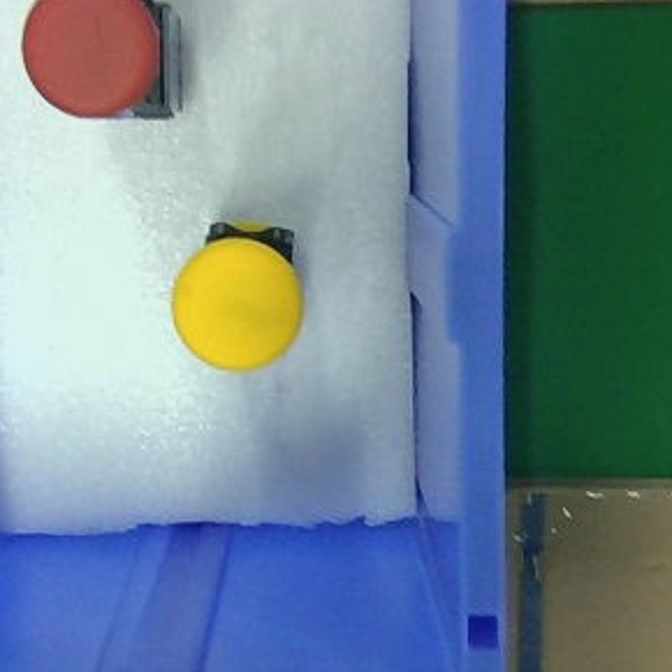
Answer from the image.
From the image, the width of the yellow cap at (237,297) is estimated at 3.7 cm.
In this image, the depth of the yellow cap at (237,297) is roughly 30.9 cm.
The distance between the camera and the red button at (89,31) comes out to 27.6 cm.
